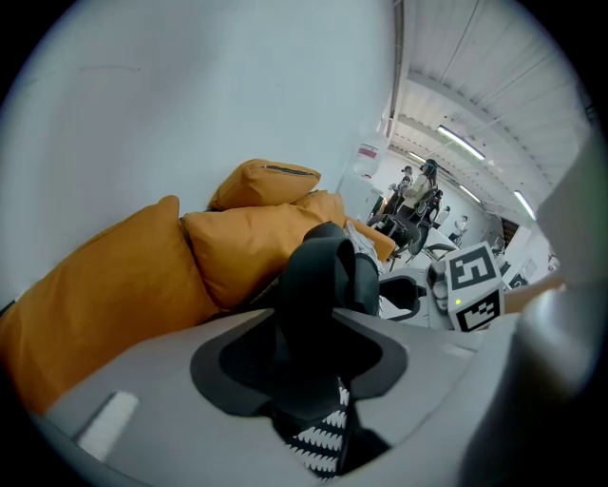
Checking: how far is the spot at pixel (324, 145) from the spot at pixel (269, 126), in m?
0.473 m
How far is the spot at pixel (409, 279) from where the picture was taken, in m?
0.194 m
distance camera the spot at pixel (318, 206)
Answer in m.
0.495 m
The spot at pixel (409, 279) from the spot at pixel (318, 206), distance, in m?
0.370 m
